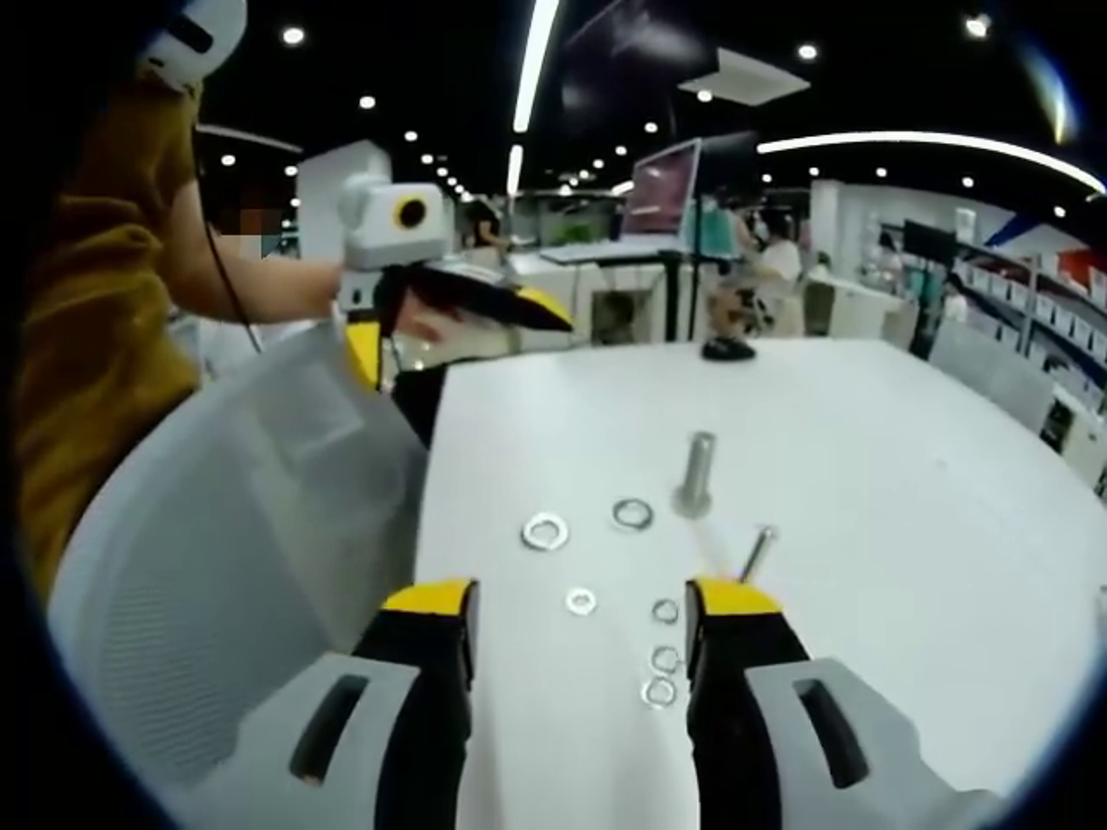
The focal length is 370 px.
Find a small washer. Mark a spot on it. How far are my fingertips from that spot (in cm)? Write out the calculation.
Where the fingertips would meet: pixel (577, 588), depth ≈ 12.5 cm
Small washer: pixel (547, 519), depth ≈ 27.3 cm
Forward = object depth − fingertip depth = 27.3 − 12.5 = 14.8 cm
Right of the fingertips ≈ -1.9 cm
Down from the fingertips ≈ 1.3 cm
Straight-line distance = √(forward² + right² + down²) = √(14.8² + (-1.9)² + 1.3²) = 15.0 cm
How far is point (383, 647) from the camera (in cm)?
6.8
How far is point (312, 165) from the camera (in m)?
2.397
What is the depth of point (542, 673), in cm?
16.4
